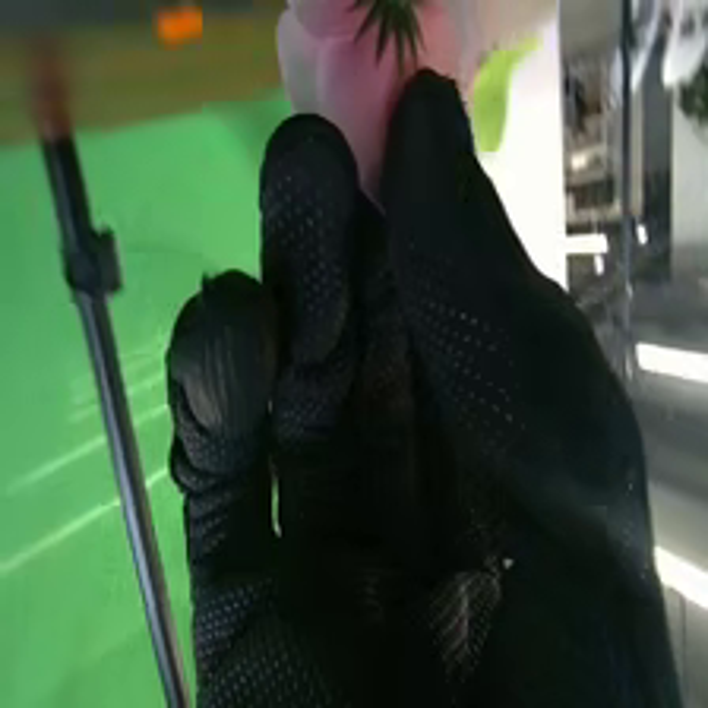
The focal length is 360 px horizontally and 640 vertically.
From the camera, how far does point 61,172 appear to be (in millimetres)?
268

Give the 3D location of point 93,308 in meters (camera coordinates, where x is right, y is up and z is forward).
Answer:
(-0.211, 0.020, 0.283)

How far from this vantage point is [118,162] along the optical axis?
92.8 cm

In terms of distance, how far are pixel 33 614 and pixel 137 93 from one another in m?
1.15

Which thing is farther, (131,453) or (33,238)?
(33,238)

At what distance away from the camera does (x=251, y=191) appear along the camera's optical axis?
3.516 ft

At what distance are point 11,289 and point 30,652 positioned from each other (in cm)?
55.3

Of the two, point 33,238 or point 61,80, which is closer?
point 61,80

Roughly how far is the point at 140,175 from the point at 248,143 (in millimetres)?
290

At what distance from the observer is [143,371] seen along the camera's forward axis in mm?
999

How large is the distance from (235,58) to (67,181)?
149mm

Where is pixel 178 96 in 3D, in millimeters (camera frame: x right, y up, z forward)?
(-131, 105, 260)

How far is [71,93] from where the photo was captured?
20.9 centimetres

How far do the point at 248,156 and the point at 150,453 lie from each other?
56.4 cm

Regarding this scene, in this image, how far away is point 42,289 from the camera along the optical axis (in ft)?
3.02

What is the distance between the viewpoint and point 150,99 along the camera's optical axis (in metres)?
0.25

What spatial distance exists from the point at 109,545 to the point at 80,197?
3.255 ft

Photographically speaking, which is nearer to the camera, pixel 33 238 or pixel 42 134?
pixel 42 134

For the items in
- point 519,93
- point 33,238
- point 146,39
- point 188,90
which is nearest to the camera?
point 146,39

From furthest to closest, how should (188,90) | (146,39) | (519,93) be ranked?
1. (519,93)
2. (188,90)
3. (146,39)

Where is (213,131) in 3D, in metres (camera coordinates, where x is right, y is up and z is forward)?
(-0.411, 0.353, 1.013)

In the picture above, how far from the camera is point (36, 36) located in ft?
0.51

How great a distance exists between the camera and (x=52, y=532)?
972 mm
